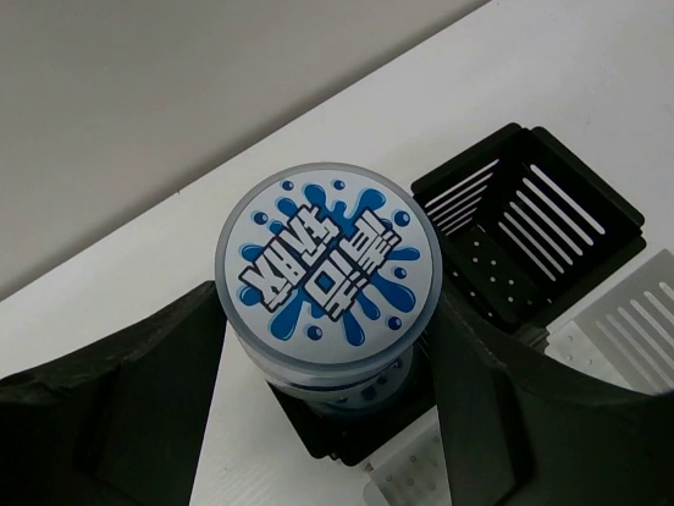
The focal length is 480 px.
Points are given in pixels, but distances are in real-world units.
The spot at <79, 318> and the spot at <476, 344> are 11.5 inches apart.
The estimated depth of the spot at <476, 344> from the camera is 3.8 inches.
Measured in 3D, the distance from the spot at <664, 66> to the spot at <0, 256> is 20.4 inches.
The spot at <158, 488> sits 3.9 inches from the camera.
